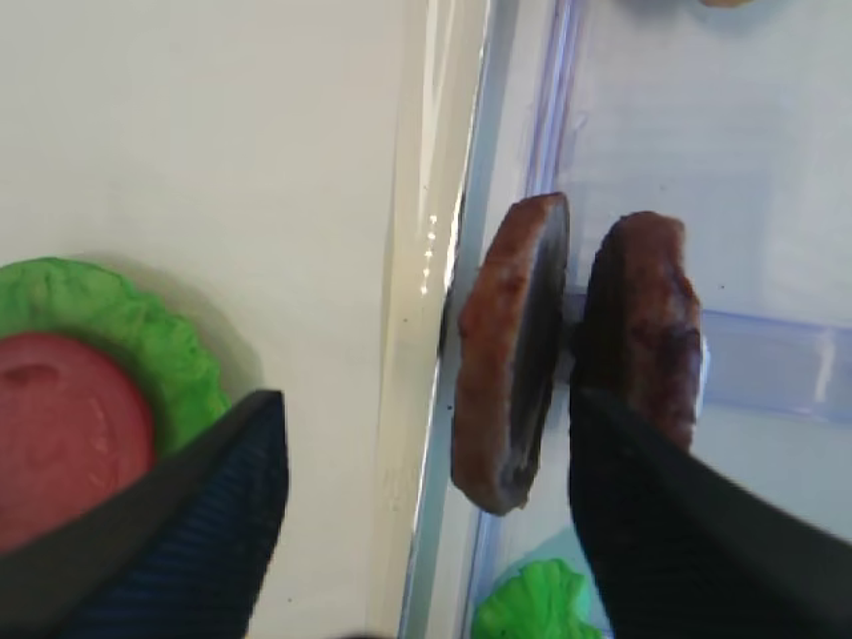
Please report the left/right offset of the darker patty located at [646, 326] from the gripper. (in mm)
From here, 48mm right.
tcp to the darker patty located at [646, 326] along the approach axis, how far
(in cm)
2.5cm from the fingertips.
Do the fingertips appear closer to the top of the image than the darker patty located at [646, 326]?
No.
